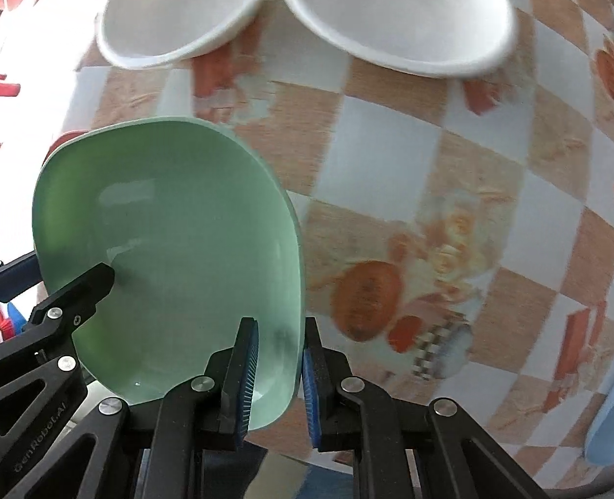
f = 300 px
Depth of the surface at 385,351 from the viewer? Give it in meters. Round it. 0.20
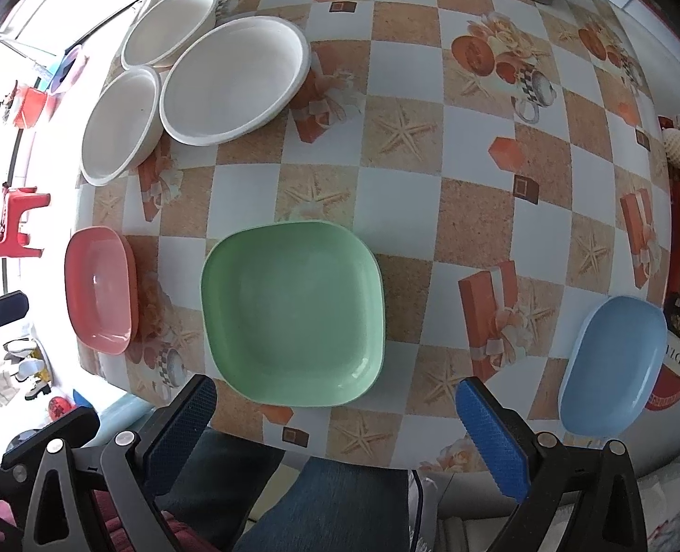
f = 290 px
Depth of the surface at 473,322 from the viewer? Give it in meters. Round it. 0.21
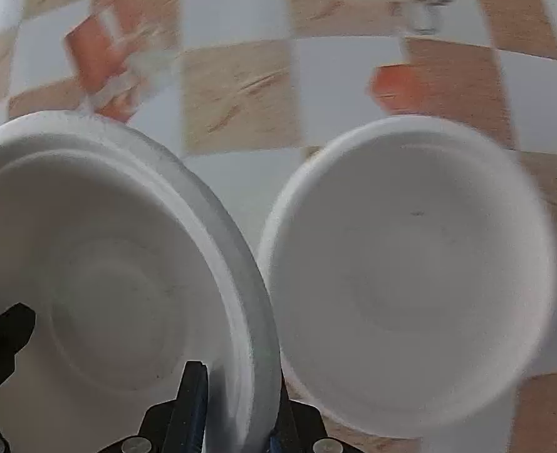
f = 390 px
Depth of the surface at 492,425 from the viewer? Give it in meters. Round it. 0.18
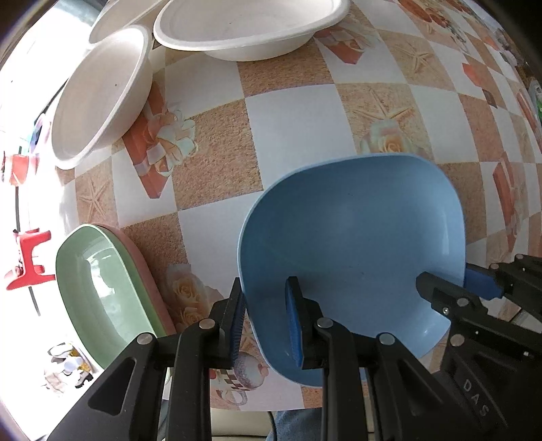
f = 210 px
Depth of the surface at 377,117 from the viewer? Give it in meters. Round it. 0.13
